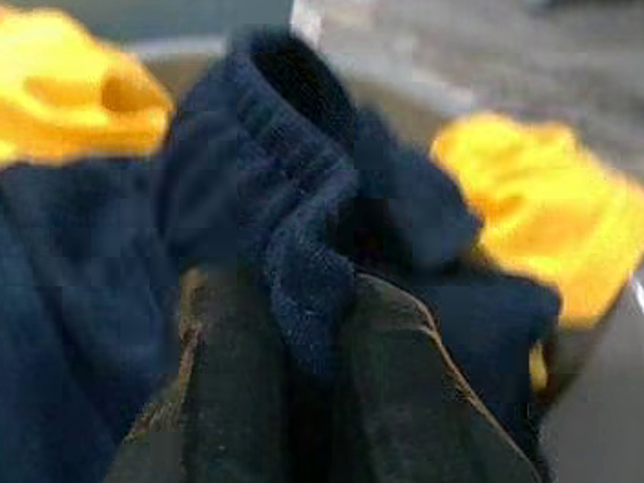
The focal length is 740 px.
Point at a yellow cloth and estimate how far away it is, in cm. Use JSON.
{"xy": [571, 225], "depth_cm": 32.5}
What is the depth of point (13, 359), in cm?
14.4
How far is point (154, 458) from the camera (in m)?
0.063
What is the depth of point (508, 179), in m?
0.342
